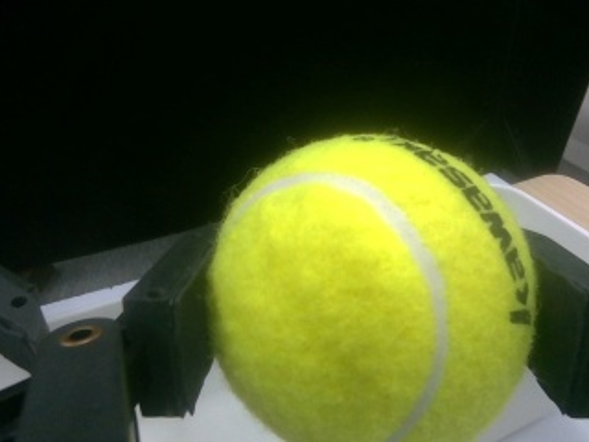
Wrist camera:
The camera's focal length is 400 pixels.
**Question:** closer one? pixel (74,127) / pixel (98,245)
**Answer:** pixel (74,127)

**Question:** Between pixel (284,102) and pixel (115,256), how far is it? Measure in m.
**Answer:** 0.745

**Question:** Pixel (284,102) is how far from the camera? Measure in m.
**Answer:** 0.927

